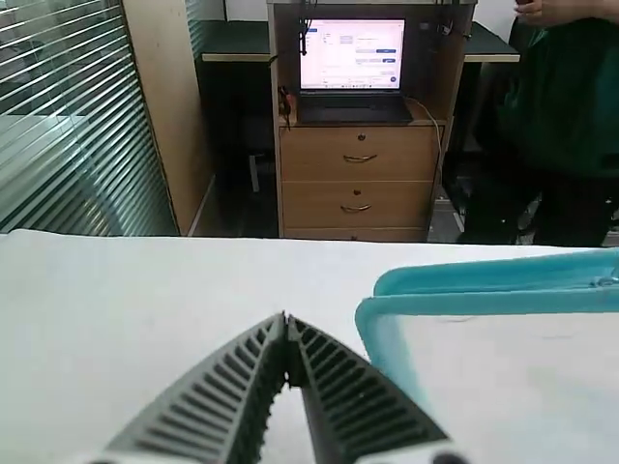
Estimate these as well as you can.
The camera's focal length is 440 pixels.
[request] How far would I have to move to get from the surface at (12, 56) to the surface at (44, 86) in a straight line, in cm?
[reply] That's roughly 8.6 centimetres.
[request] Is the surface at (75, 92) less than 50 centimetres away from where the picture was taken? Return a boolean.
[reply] false
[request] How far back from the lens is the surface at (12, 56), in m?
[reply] Around 0.692 metres.
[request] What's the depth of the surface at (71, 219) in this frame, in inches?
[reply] About 34.9 inches.
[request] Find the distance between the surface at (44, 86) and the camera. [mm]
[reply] About 776 millimetres.
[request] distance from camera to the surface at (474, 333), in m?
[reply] Its depth is about 0.496 metres.
